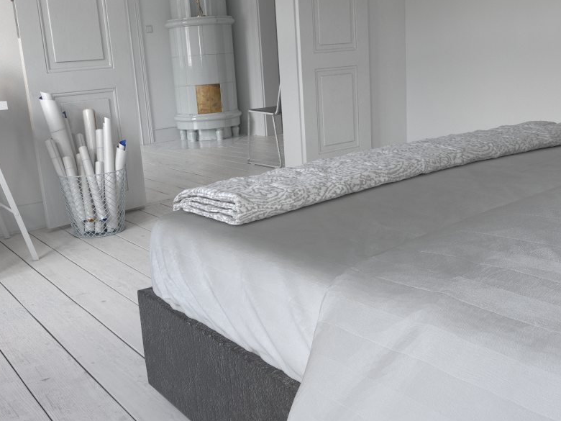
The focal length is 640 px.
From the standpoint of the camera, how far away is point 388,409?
2.83 feet

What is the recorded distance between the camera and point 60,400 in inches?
69.3

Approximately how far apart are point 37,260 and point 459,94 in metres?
3.36

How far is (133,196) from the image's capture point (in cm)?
396

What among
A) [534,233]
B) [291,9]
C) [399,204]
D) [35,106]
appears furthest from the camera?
[291,9]

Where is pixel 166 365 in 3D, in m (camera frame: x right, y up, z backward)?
(-0.29, -0.39, -1.62)

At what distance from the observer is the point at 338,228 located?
4.30 feet

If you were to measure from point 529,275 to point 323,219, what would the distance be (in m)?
0.53

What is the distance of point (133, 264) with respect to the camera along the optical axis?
293cm

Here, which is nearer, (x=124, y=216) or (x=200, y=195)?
(x=200, y=195)

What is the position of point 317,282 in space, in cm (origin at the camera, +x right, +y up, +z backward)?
(6, -12, -110)

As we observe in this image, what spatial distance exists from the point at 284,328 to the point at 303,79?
367 centimetres

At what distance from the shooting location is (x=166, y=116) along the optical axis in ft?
24.3

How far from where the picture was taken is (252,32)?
711 centimetres

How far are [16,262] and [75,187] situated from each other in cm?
50

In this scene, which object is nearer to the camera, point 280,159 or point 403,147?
point 403,147

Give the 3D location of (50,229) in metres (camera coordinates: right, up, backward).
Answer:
(-1.34, -0.11, -3.66)

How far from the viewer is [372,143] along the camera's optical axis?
17.1 feet

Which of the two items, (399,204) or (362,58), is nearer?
(399,204)

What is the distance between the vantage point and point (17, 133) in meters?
3.55

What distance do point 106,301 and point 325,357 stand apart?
1.69m

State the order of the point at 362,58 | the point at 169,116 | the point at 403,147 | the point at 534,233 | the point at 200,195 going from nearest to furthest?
the point at 534,233 → the point at 200,195 → the point at 403,147 → the point at 362,58 → the point at 169,116

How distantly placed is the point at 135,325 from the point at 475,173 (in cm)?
127
